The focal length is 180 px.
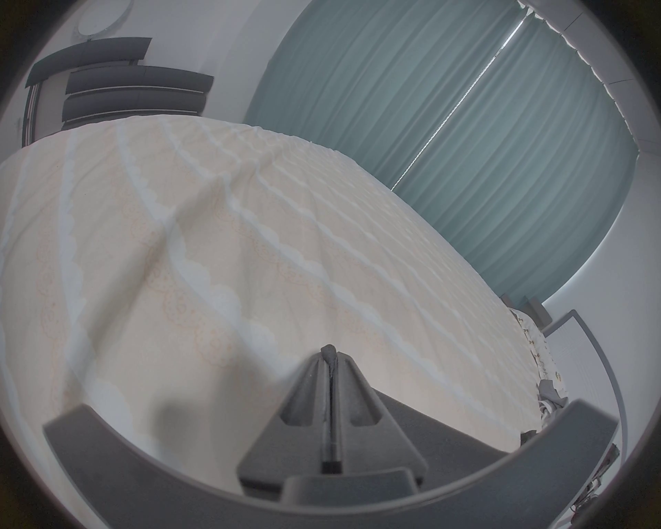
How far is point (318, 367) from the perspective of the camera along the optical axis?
7.8 cm

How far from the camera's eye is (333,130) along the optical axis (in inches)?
48.88

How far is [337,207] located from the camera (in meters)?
0.29

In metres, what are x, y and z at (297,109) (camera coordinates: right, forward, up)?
(-0.276, 1.253, 1.366)

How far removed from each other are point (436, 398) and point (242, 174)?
1.045ft

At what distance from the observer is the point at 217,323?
0.08m

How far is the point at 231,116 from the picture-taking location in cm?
139.4

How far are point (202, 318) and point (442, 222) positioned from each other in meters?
1.48

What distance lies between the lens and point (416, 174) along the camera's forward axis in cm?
113.4

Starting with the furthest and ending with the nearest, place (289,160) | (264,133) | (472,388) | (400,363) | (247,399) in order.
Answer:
(264,133)
(289,160)
(472,388)
(400,363)
(247,399)

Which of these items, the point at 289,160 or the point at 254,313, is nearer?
the point at 254,313

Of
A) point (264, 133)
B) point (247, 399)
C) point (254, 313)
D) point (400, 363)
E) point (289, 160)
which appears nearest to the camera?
point (247, 399)

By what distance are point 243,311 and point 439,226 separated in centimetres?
146.0

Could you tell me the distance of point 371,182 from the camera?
2.487ft

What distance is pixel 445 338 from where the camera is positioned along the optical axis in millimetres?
198

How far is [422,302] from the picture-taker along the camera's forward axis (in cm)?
22.7

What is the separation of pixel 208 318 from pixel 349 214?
10.24 inches

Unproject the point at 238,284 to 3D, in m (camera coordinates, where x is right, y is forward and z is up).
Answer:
(-0.057, 0.106, -0.013)

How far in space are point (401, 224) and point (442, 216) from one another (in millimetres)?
979

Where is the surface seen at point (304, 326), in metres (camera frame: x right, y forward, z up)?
(-0.016, 0.113, -0.040)

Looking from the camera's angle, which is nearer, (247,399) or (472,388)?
(247,399)
